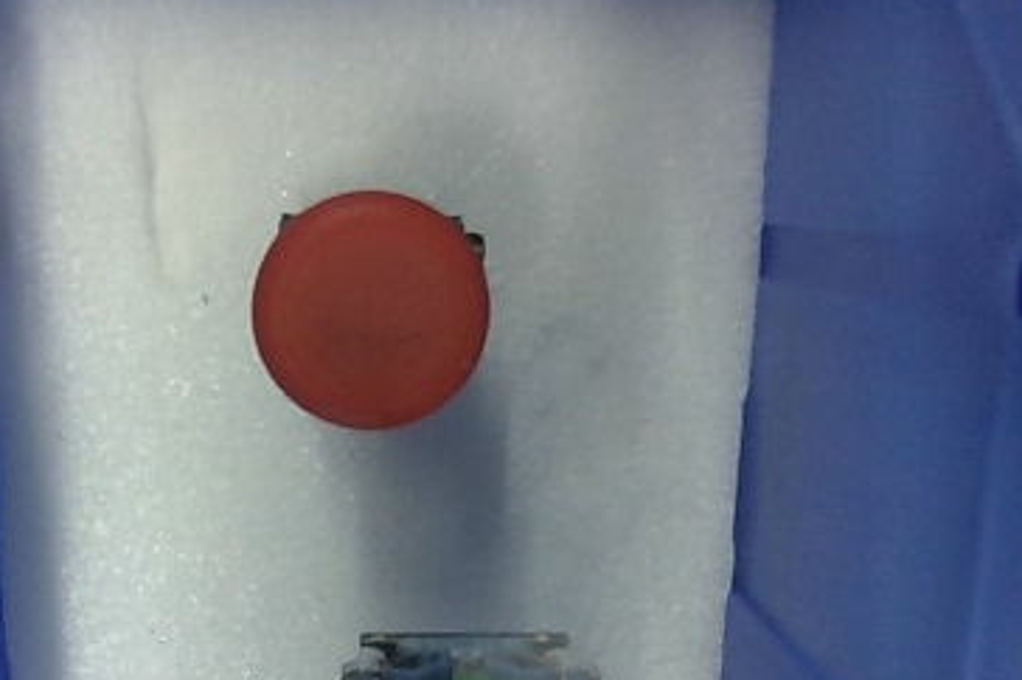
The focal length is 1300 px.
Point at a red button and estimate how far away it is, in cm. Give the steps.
Location: (372, 288)
Endpoints: (370, 192), (370, 428)
Span in the image = 428 − 192 = 236 px
Actual span ≈ 4.0 cm
Distance from the camera = focal length × actual span / span in the image = 1300 × 4.0 / 236 = 22.0 cm
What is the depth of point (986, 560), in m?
0.198
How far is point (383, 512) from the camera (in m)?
0.305
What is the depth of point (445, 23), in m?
0.282
